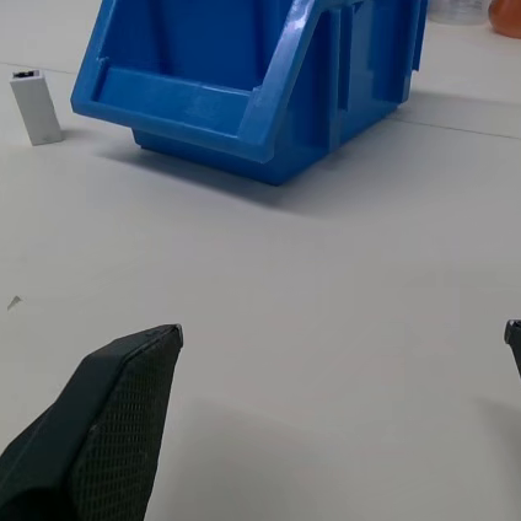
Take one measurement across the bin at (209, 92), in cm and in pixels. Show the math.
True size ~ 18.1 cm
Endpoints: (74, 92), (408, 92)
Size in the image = 408 - 74 = 334 px
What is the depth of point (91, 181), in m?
0.233
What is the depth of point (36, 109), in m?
0.259
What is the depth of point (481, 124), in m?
0.288
